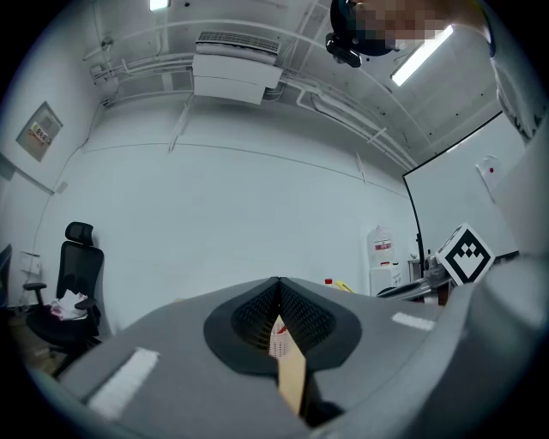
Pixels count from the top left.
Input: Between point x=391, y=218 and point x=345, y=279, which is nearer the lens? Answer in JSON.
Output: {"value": "point x=345, y=279"}
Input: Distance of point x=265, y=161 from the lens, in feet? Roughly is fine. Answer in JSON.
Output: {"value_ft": 4}
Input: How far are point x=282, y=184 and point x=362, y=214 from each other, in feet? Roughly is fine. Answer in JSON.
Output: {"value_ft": 4}
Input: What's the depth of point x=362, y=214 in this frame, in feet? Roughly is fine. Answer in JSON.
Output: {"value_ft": 5}
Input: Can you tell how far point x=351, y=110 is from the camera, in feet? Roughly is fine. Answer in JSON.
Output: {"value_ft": 4}
